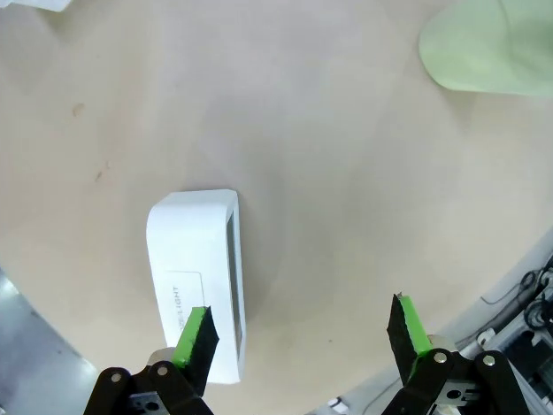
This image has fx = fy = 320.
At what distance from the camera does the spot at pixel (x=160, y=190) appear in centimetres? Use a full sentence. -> The spot at pixel (x=160, y=190) sits 24.0 centimetres from the camera.
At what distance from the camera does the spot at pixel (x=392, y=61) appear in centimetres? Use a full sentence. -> The spot at pixel (x=392, y=61) sits 22.2 centimetres from the camera.
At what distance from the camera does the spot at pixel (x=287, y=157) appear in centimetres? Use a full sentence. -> The spot at pixel (x=287, y=157) sits 23.9 centimetres from the camera.
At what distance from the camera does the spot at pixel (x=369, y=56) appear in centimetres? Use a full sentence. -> The spot at pixel (x=369, y=56) sits 22.0 centimetres from the camera.
